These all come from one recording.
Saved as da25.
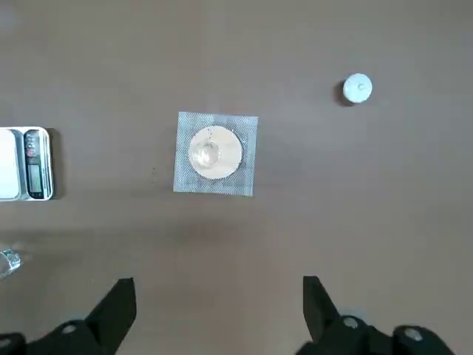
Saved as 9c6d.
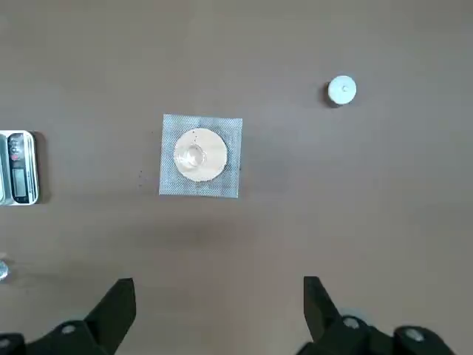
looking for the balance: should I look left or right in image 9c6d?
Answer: left
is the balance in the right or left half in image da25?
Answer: left
